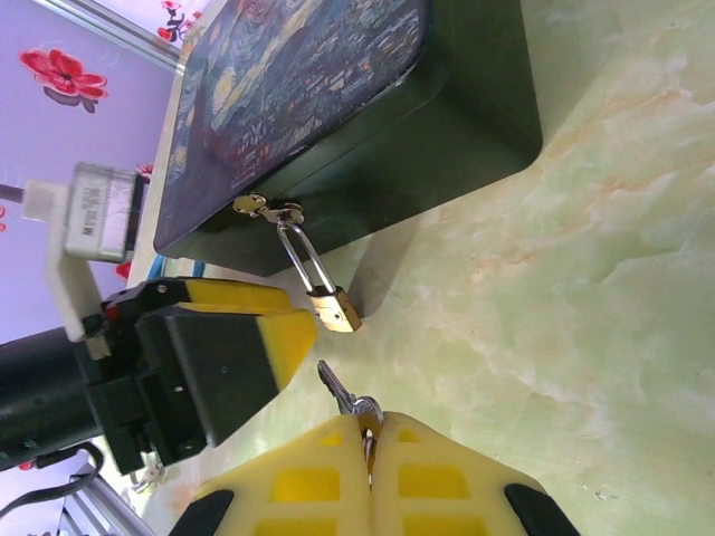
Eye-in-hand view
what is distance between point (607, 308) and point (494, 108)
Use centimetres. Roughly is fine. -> 9 centimetres
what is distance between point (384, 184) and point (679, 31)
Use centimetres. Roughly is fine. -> 13 centimetres
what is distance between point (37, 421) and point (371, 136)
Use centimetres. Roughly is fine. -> 18 centimetres
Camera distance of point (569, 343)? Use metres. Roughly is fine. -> 0.17 metres
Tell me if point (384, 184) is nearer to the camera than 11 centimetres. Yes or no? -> no
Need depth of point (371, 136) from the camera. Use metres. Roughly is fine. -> 0.17 metres
